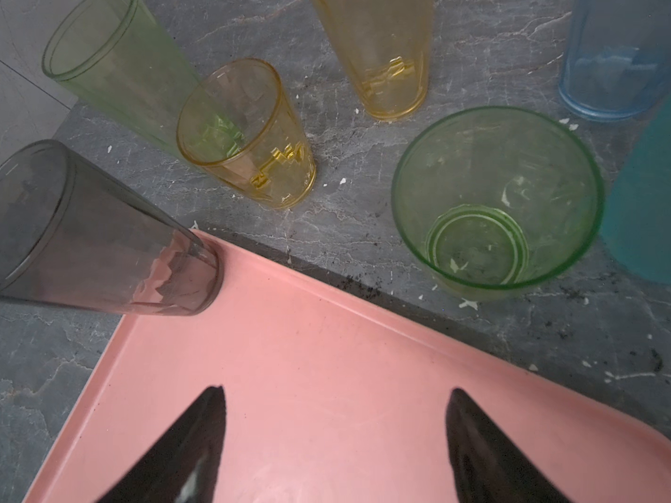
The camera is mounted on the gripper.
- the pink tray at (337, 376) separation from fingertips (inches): 5.1
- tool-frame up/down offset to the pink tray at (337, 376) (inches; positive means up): -3.8
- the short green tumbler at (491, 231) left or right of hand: right
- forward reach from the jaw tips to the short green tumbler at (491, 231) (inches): 5.0
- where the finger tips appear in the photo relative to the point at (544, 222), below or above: below
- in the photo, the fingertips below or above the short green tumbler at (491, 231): below
